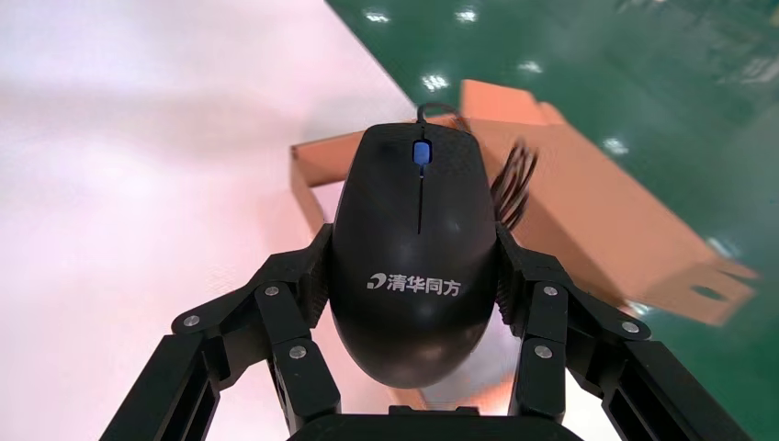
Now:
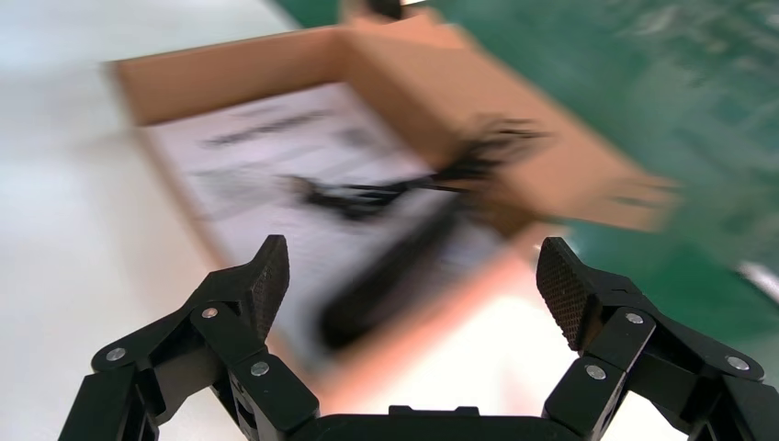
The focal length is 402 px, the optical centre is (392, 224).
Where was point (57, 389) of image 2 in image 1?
[263, 402]
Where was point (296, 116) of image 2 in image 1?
hidden
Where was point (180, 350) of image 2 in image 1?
on the gripper
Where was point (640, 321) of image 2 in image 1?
on the gripper
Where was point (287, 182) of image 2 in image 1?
hidden
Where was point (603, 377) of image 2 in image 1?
on the gripper
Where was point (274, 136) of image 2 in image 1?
hidden
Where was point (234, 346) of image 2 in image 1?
on the gripper
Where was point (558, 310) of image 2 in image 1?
on the gripper
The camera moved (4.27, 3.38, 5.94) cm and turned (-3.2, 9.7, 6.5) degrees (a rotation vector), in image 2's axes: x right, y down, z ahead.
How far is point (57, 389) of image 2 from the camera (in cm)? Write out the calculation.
Match in image 1: (263, 402)
Lens distortion: small
With the camera's turn undone = (263, 402) rotated by (3.2, -9.7, -6.5) degrees = (209, 404)
Parallax in x = 209 − 57 = 152 px
Pixels from centre = 209 − 392 = -183 px
Depth = (focal length × move right − pixels from centre × move ahead) / parallax = (402 × 4.27 − (-183) × 5.94) / 152 = (1716.54 − (-1087.02)) / 152 = 2803.56 / 152 = 18.4 cm
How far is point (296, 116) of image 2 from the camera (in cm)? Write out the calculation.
Match in image 1: hidden, so can't triangulate
Depth ≈ 31.4 cm
